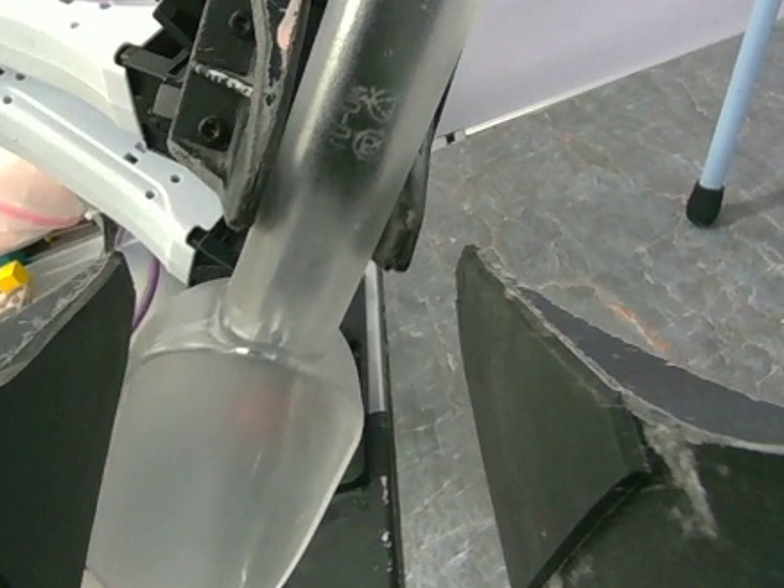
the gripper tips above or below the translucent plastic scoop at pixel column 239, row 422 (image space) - Above.
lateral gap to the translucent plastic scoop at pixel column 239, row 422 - 0.01 meters to the left.
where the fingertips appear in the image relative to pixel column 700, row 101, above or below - Below.
